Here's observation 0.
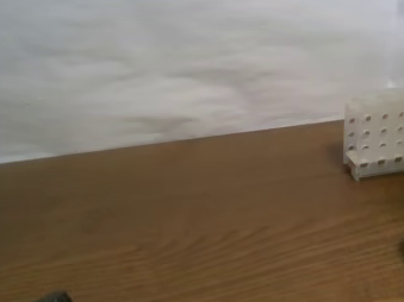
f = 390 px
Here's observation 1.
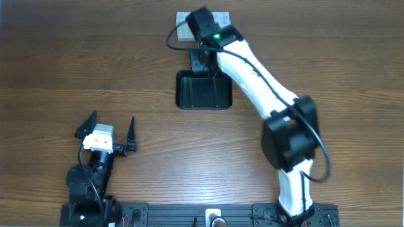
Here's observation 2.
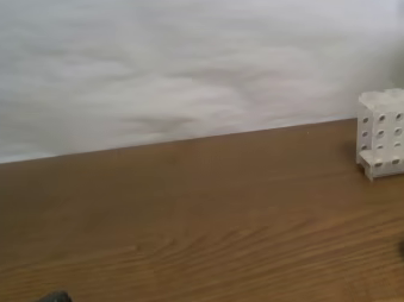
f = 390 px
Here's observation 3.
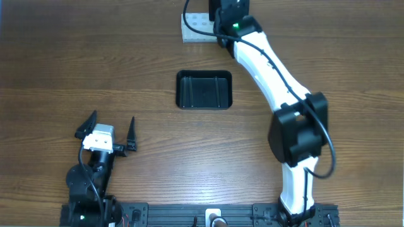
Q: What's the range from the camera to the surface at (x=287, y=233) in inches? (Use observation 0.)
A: The camera is separated from the surface at (x=287, y=233) by 15.1 in.
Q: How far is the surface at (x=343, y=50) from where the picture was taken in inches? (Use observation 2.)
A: The z-distance from the camera to the surface at (x=343, y=50) is 22.7 in.
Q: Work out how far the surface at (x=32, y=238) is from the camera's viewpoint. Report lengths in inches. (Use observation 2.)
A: The depth at the surface at (x=32, y=238) is 17.8 in.
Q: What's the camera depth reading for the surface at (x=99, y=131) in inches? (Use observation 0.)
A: The camera is separated from the surface at (x=99, y=131) by 25.2 in.
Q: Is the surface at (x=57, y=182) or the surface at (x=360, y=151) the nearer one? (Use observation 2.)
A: Between the surface at (x=57, y=182) and the surface at (x=360, y=151), the one more in the foreground is the surface at (x=360, y=151).
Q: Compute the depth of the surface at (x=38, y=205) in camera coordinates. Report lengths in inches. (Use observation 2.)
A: Seen from the camera, the surface at (x=38, y=205) lies at a depth of 20.4 in.
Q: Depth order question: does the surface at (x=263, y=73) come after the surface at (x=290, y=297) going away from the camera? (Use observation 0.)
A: yes
